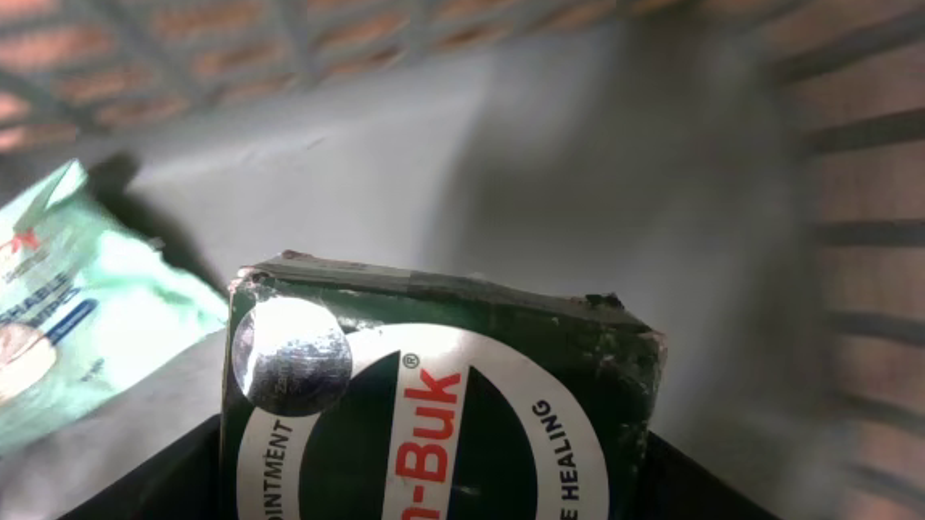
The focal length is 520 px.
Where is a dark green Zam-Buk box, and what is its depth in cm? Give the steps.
Location: (439, 396)
Opposite edges: (225, 396), (645, 430)
Apparent size = √((645 − 225)² + (430 − 396)²) = 421 px
True size ≈ 5.9 cm
Distance = focal length × true size ÷ apparent size = 520 × 5.9 ÷ 421 = 7.3 cm
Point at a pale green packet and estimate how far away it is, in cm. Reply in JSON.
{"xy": [53, 309], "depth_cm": 16.4}
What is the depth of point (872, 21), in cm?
15.9
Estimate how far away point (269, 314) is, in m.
0.074
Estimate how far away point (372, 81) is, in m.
0.191
